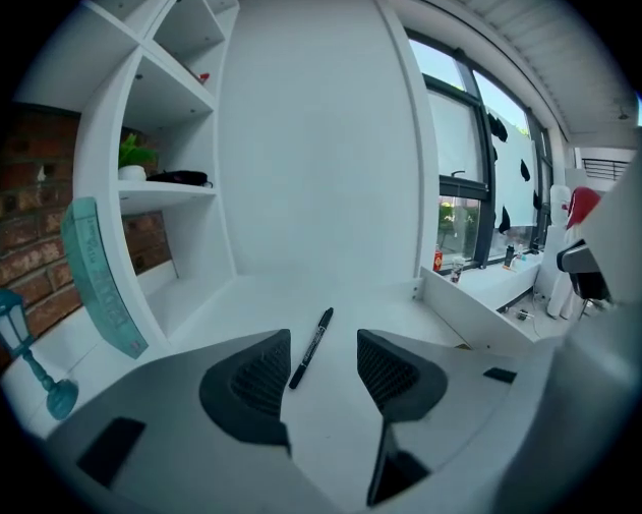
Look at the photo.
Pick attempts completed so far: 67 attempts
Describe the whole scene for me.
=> Two dark, textured gripper fingers reach over a white surface beside a white panel. On the left are white shelves holding a small potted plant and a black item, with a brick wall behind and a teal lantern-shaped object nearby. On the right, dark-framed windows sit above a white ledge with a few small items on it.
What's the range from the camera to the pen at (312,347)?
=> 18.4 centimetres
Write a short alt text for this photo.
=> A wrist-camera view of gripper fingers over a white surface, with shelves on the left and windows on the right.
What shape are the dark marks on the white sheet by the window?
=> Like teardrops or leaves
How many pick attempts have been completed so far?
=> So far, 67 pick attempts have been completed.
How far back from the lens is the point at (231,216)?
=> 49.3 centimetres
